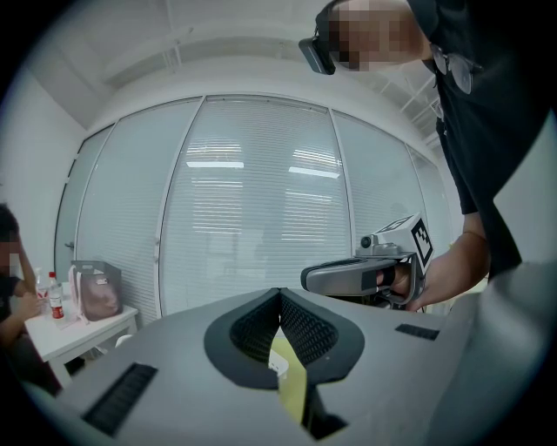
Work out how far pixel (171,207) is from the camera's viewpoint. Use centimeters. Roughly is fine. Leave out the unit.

61

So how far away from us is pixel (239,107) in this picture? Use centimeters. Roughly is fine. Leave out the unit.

80

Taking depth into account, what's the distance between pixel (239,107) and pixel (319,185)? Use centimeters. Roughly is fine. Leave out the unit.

86

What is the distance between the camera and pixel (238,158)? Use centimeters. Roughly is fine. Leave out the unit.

72

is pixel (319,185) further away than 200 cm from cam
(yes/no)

no

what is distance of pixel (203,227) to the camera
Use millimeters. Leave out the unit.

629

